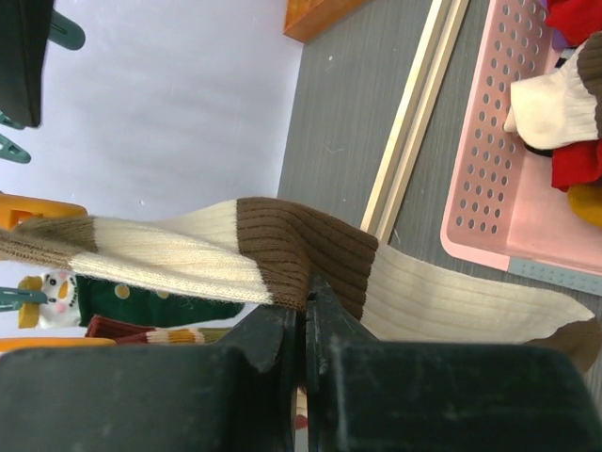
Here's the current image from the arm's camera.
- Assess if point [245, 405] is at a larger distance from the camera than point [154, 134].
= no
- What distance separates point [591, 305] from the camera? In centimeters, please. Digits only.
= 31
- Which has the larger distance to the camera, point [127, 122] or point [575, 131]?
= point [127, 122]
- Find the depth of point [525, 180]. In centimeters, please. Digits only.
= 36
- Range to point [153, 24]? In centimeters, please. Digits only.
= 67
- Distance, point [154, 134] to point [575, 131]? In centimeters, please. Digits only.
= 60
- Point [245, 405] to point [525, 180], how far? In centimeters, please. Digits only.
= 39
